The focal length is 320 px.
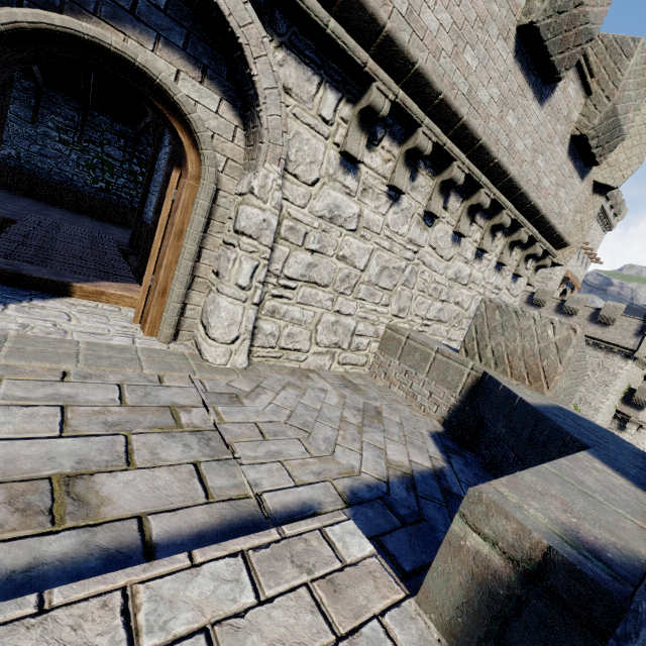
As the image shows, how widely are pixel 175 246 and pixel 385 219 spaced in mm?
3129

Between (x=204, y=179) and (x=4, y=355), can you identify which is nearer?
(x=4, y=355)

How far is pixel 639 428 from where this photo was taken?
1260 inches

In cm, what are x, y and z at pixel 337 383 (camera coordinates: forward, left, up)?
(504, -23, -94)

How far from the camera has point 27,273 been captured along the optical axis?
13.8ft

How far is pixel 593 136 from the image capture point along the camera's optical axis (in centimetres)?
667

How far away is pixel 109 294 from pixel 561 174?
360 inches

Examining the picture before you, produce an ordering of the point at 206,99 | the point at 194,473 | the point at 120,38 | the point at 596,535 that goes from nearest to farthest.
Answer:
1. the point at 596,535
2. the point at 194,473
3. the point at 120,38
4. the point at 206,99

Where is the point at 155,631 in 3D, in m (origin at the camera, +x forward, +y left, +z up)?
(0.88, 0.46, -0.84)

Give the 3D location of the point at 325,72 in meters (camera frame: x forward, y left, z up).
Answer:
(3.86, -0.03, 2.99)

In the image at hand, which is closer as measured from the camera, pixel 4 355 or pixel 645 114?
pixel 4 355

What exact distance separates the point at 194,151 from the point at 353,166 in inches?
81.7

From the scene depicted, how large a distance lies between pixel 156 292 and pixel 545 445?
4456 millimetres

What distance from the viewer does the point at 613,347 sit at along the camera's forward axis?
30.4m

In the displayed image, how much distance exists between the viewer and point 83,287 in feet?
14.9

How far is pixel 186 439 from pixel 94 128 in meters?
20.2

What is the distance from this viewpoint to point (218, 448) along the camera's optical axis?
2551 mm

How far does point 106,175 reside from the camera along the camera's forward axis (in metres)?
17.0

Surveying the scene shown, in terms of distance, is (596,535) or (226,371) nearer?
(596,535)

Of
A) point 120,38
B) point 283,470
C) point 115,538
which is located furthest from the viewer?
point 120,38

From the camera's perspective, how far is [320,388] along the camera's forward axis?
457cm

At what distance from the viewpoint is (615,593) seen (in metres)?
0.85

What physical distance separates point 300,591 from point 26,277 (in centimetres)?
508
